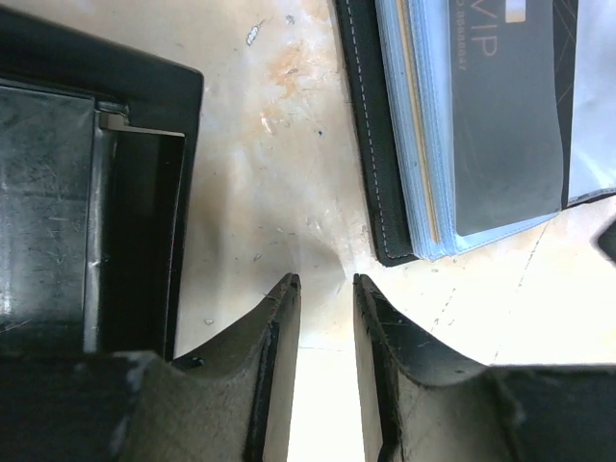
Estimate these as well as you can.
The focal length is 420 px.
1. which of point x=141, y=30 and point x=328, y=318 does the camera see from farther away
point x=328, y=318
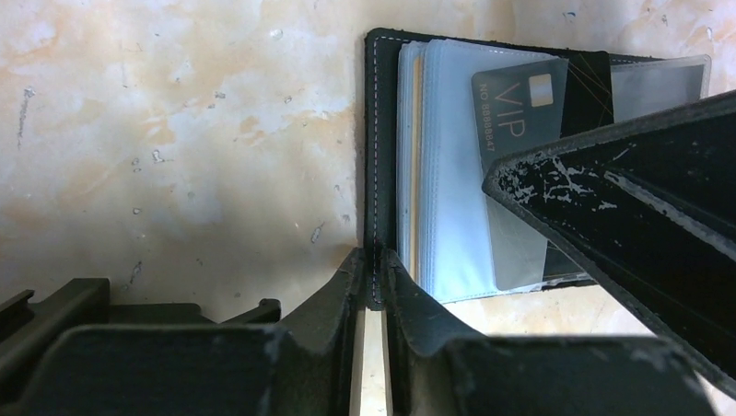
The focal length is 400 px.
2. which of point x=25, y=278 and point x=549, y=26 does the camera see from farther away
point x=549, y=26
